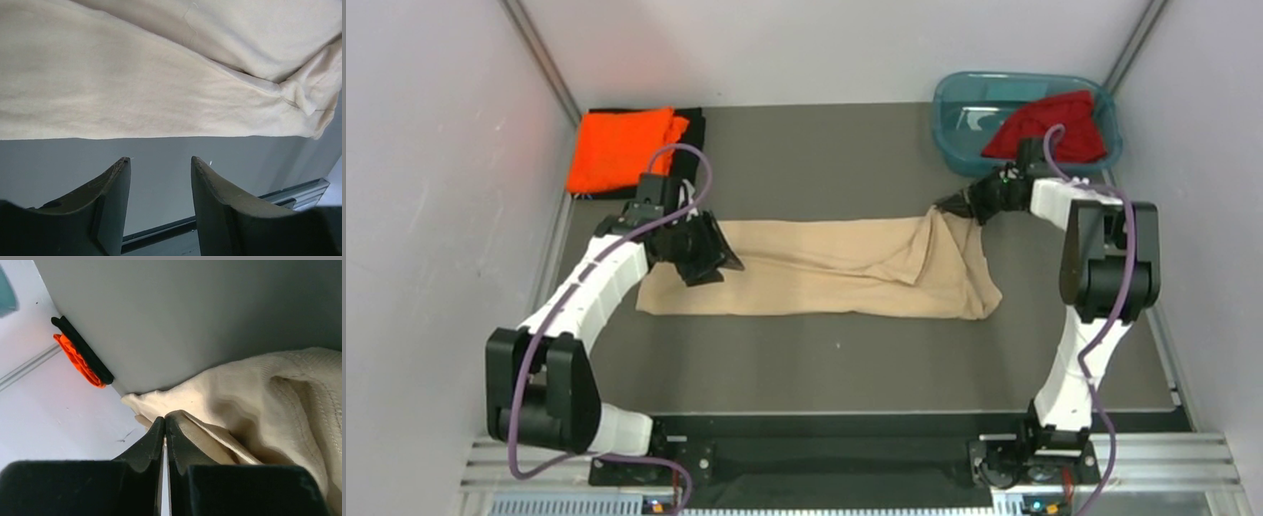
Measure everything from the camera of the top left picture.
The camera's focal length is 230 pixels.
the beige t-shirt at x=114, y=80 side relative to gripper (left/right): Left.
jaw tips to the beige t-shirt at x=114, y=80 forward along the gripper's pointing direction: 90 millimeters.
